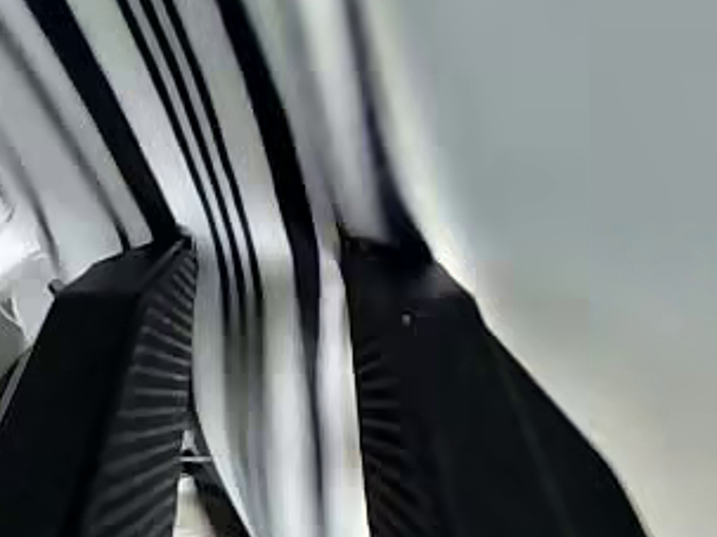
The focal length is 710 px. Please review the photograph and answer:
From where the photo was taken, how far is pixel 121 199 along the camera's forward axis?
0.324 feet

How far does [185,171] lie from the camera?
93 millimetres

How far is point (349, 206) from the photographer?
9.1 cm

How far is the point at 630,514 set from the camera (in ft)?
0.228

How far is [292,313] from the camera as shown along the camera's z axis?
0.101m

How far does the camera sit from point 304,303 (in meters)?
0.099

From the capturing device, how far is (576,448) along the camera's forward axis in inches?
2.85

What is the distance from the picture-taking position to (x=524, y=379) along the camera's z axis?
0.075 metres
